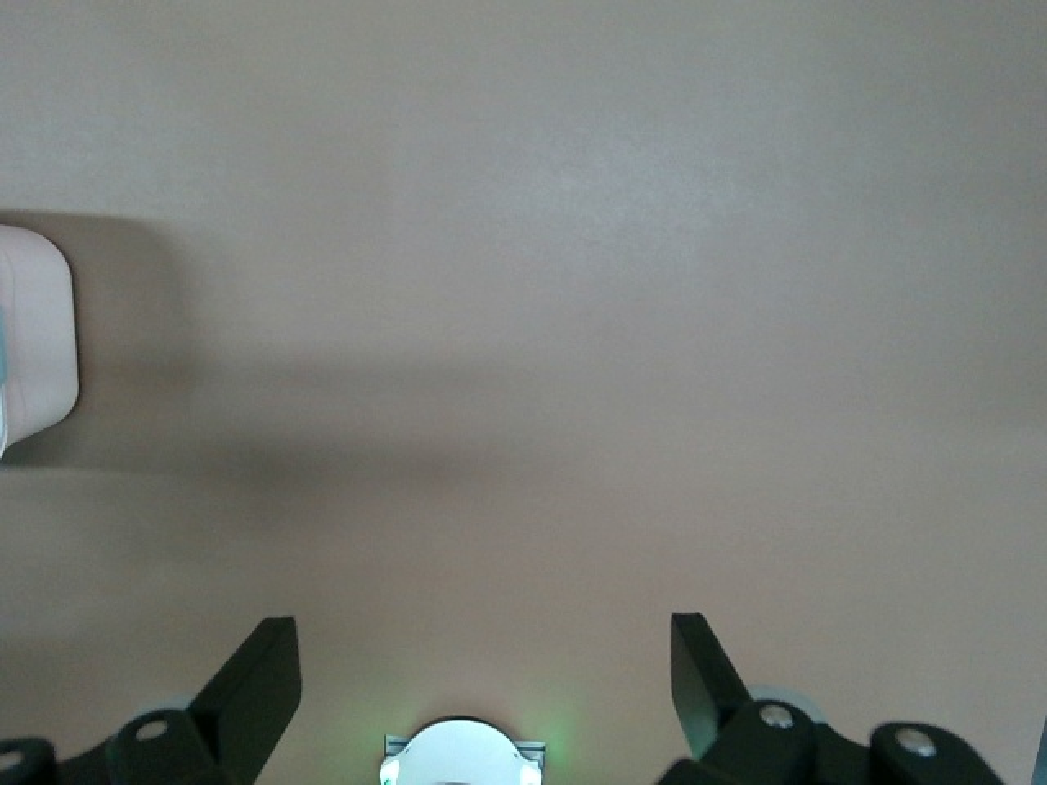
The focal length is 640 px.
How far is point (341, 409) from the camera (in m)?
0.651
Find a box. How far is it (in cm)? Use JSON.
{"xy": [35, 337], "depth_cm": 55.2}
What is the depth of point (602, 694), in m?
0.720
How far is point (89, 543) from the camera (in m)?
0.680
